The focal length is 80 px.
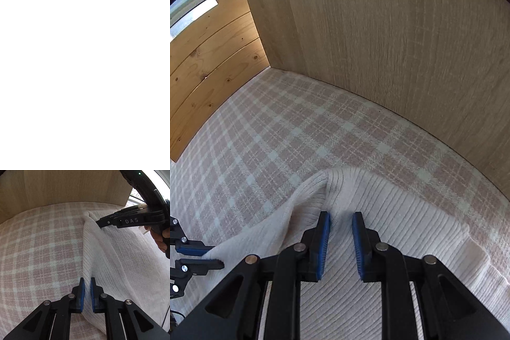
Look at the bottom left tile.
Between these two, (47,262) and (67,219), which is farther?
(67,219)

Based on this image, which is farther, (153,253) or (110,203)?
(110,203)

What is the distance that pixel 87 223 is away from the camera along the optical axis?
163mm

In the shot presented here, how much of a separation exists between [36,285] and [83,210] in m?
0.210

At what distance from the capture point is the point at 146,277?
13.4cm

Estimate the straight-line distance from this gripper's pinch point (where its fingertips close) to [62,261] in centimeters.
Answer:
5.3

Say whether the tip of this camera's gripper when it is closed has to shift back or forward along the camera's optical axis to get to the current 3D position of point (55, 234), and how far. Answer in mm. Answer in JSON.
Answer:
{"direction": "forward", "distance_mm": 28}

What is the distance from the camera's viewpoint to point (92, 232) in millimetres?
152

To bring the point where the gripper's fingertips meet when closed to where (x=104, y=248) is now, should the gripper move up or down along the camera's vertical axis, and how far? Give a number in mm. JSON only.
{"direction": "up", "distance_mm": 53}

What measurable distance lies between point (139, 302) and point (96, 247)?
0.462 feet

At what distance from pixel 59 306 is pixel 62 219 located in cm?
18.1

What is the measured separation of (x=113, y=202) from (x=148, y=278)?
24.4cm

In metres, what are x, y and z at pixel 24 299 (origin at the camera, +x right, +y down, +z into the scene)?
(-0.109, 0.076, 0.096)

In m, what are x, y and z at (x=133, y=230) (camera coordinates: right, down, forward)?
(0.131, -0.068, 0.181)

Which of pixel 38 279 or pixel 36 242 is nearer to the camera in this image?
pixel 38 279

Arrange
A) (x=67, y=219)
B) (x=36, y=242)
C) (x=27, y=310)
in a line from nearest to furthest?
(x=27, y=310) → (x=36, y=242) → (x=67, y=219)

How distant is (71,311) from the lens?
63mm

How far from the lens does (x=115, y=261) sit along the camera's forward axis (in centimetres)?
13.6

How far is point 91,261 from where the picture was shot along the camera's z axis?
0.127 meters

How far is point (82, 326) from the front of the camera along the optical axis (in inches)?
3.68

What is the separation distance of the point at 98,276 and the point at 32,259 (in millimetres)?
123

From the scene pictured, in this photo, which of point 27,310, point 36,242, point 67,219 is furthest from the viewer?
point 67,219

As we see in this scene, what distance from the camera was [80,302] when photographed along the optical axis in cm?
6.9

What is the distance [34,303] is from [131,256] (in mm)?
207

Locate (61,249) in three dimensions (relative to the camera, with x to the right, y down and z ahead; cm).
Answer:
(-4.4, -1.0, 14.5)

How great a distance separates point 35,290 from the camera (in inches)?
4.23

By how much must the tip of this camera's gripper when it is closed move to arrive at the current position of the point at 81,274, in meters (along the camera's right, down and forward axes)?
(-0.010, -0.008, 0.004)
